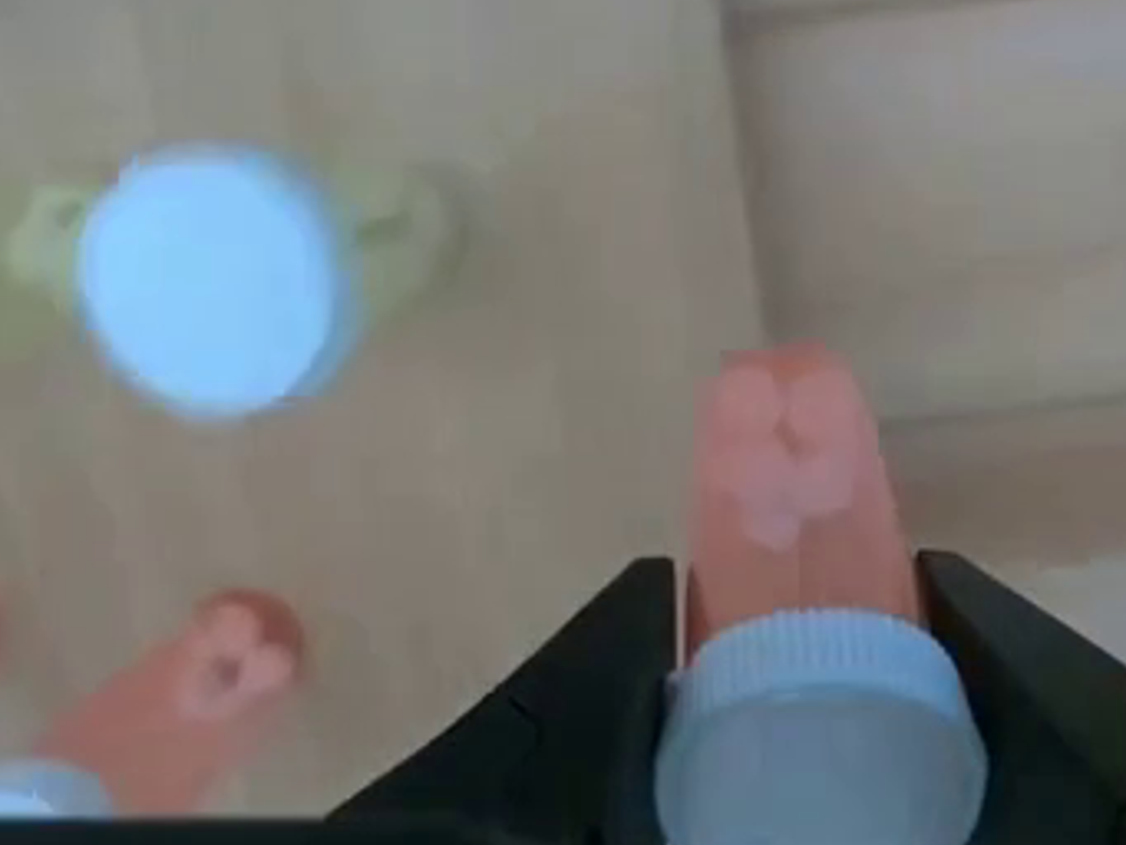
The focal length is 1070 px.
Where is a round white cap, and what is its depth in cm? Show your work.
Location: (216, 252)
Opposite edges: (170, 150), (262, 408)
Span in pixels = √((262 - 170)² + (408 - 150)²) = 274 px
Actual span ≈ 2.7 cm
Depth = focal length · actual span / span in pixels = 1070 · 2.7 / 274 = 10.5 cm
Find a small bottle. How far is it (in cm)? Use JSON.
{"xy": [823, 764], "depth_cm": 8.0}
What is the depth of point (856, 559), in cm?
9.1
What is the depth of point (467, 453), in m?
0.176
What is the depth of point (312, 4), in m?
0.159
